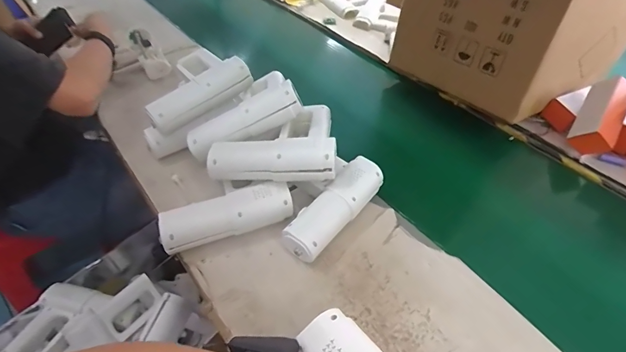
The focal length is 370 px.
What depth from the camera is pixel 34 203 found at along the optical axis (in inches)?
31.96

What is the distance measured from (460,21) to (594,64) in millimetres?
385

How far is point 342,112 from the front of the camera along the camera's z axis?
112.5 centimetres

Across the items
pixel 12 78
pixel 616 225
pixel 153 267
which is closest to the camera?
pixel 12 78

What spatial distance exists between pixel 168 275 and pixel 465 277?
929 millimetres

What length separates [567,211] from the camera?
3.034ft

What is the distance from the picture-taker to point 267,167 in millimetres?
598

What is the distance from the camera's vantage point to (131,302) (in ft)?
2.658

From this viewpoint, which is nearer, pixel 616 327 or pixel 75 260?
pixel 616 327

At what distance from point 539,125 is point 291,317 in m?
0.739

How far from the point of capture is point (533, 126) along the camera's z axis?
0.872 m

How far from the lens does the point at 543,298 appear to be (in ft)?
3.256

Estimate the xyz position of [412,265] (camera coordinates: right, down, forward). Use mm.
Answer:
(157, 141, 582)

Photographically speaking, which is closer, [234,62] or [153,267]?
[234,62]

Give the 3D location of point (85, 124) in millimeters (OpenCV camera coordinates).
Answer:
(-630, -143, 1023)

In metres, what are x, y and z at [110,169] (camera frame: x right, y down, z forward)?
(-0.503, -0.016, 0.918)

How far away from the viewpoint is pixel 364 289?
0.555 metres

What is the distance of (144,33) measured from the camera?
106.7 cm

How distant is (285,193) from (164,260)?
705 millimetres

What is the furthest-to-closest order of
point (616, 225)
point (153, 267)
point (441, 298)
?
point (153, 267), point (616, 225), point (441, 298)

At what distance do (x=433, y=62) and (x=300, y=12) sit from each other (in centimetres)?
75.1

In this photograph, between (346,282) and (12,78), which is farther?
(12,78)

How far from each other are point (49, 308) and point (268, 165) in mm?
647
